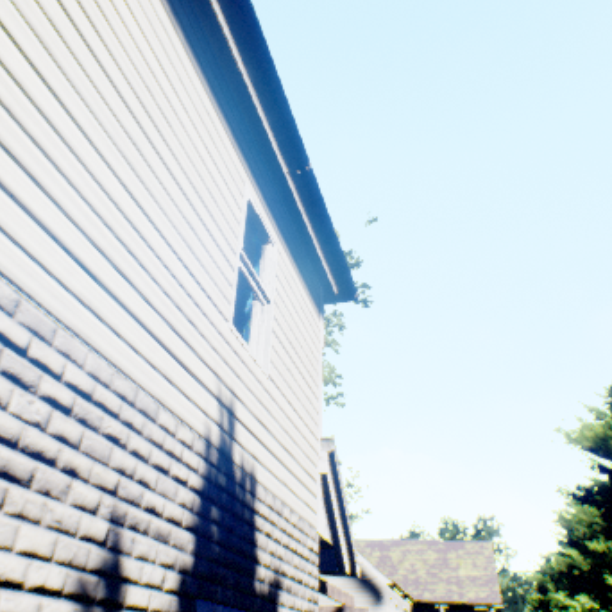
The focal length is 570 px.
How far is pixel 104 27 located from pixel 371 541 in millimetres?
46671

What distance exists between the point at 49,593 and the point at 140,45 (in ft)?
10.3

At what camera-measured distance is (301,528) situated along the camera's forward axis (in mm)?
6045

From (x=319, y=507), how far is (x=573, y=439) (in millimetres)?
16159

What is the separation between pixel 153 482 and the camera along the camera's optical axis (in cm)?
327

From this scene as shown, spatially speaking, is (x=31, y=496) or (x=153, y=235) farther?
(x=153, y=235)

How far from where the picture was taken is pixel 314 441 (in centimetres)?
693

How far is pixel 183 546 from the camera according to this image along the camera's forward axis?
11.7 ft

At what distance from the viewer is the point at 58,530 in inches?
97.3

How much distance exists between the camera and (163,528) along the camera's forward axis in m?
3.34

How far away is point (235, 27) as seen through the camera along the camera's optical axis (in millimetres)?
4734

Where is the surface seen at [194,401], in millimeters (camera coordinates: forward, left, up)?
(3887, 775, -637)

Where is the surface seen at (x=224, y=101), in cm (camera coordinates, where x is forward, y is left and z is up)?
(509, 76, 189)

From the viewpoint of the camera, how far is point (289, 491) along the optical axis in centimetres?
576

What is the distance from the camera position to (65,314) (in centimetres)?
263

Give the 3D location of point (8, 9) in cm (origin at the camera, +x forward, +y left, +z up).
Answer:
(240, 135, 133)

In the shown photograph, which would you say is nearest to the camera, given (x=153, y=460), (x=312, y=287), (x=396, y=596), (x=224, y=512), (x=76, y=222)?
(x=76, y=222)

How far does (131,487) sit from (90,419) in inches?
20.5

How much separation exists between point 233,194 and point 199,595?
10.3 feet

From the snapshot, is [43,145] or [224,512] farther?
[224,512]

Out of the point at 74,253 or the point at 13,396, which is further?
the point at 74,253

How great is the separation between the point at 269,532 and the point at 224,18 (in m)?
4.48

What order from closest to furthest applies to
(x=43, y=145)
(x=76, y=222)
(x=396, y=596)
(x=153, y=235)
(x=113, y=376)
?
(x=43, y=145)
(x=76, y=222)
(x=113, y=376)
(x=153, y=235)
(x=396, y=596)
